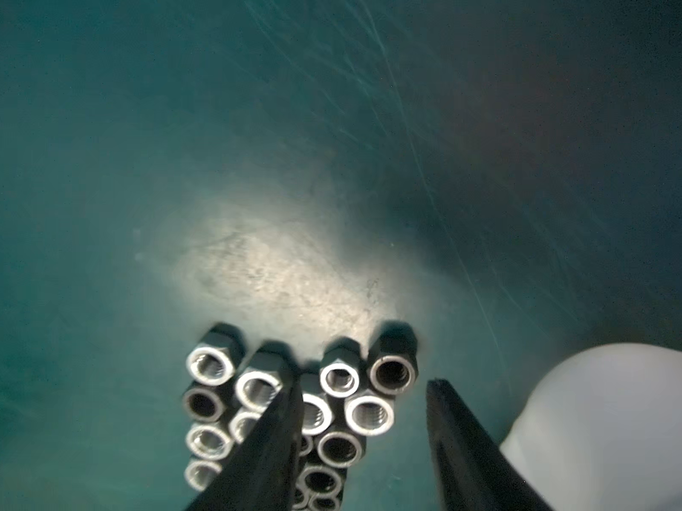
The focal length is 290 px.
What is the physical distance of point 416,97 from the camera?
0.325ft

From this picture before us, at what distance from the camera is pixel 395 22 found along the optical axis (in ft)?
0.30

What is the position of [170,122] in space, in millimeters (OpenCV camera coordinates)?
(-64, -47, 111)

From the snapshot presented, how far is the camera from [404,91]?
0.325ft

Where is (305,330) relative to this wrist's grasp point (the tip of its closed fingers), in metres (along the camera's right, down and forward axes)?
(-0.022, -0.017, 0.038)

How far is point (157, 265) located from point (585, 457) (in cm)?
17.7

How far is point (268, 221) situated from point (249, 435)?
72mm

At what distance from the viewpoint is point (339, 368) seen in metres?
0.13

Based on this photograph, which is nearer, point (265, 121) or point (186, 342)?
point (265, 121)

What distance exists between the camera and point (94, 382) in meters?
0.16

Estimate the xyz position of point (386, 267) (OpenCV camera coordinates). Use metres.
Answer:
(0.020, 0.005, 0.120)

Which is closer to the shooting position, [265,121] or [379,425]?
[265,121]

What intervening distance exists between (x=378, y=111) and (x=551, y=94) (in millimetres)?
60

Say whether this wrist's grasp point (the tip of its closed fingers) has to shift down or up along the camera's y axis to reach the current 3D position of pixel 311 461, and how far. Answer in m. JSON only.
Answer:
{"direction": "down", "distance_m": 0.050}

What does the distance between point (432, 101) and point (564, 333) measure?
0.11 meters

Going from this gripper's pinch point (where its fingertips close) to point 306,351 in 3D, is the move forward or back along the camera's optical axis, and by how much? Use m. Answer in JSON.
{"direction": "forward", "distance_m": 0.042}

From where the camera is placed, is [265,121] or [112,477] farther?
[112,477]

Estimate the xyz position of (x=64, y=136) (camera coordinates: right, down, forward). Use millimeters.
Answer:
(-108, -44, 117)

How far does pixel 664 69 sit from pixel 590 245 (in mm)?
58

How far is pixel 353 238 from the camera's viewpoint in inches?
4.64

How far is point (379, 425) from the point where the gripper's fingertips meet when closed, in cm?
4.8

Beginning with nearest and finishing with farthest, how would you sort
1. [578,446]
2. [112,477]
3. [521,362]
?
[578,446]
[521,362]
[112,477]

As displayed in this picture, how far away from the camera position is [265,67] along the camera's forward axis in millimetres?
102

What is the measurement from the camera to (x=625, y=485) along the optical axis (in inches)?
3.10

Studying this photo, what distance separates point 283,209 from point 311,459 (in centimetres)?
12.0

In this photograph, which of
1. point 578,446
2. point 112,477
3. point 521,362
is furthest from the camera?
point 112,477

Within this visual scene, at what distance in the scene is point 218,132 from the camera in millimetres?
110
